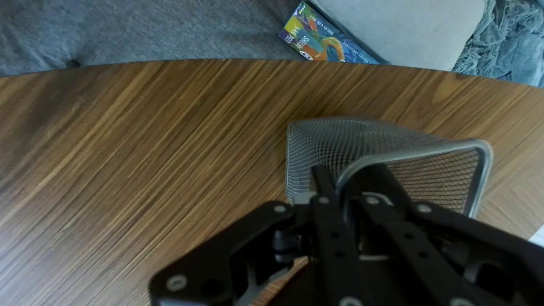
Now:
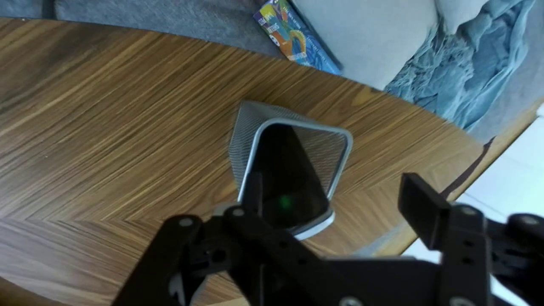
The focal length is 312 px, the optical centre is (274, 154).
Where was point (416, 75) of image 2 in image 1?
[480, 55]
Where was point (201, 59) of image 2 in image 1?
[222, 84]
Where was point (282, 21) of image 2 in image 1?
[312, 32]
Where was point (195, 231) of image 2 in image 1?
on the gripper
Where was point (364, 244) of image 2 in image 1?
hidden
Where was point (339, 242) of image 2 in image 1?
hidden
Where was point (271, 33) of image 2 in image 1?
[301, 48]
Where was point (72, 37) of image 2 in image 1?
[51, 91]
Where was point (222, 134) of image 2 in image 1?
[267, 176]
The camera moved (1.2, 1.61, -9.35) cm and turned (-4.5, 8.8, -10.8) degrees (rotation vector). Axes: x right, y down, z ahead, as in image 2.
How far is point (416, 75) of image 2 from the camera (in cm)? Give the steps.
In image 1: (480, 55)
Lens distortion: small
Corrected for the turn = (480, 55) rotated by (4.5, -8.8, 10.8) degrees = (436, 71)
Shift in x = 436 − 416 = 20 px
Pixels from centre = 436 − 274 = 162 px
Depth = (focal length × move right − pixels from centre × move ahead) / shift = (312 × 1.2 − 162 × (-9.35)) / 20 = (374.4 − (-1514.7)) / 20 = 1889.1 / 20 = 94.5 cm
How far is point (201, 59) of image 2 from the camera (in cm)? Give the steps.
In image 1: (222, 84)
Lens distortion: small
Corrected for the turn = (222, 84) rotated by (4.5, -8.8, 10.8) degrees = (187, 41)
Shift in y = 41 − 59 = -18 px
Pixels from centre = 41 − 154 = -113 px
Depth = (focal length × move down − pixels from centre × move ahead) / shift = (312 × 1.61 − (-113) × (-9.35)) / (-18) = (502.32 − 1056.55) / (-18) = -554.23 / (-18) = 30.8 cm
